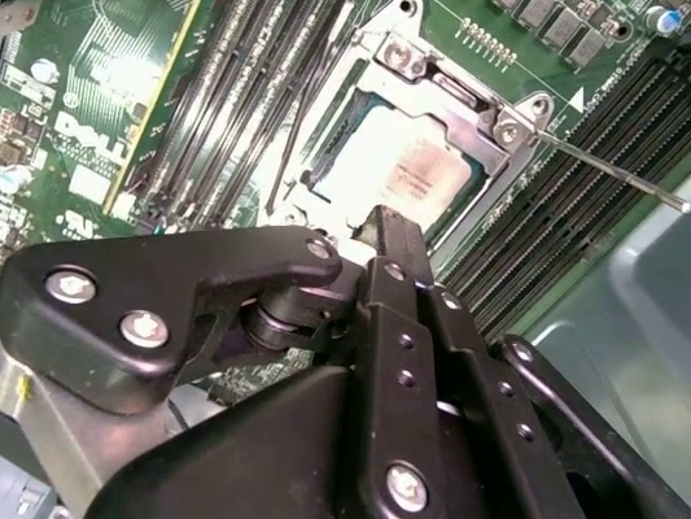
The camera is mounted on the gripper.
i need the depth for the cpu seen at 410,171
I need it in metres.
Approx. 0.184 m
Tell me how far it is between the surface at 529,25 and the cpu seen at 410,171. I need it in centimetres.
Approx. 5.9 cm
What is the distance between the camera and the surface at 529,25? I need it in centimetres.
Approx. 16.1 cm
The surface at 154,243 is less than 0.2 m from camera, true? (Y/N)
Y
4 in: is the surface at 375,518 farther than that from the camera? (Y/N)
N
